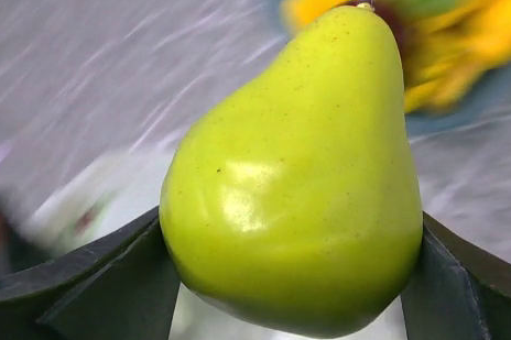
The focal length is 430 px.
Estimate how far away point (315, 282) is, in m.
0.10
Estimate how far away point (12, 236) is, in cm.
29.4
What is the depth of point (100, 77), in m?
0.53
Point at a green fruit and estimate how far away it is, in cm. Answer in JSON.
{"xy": [290, 206], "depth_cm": 9.7}
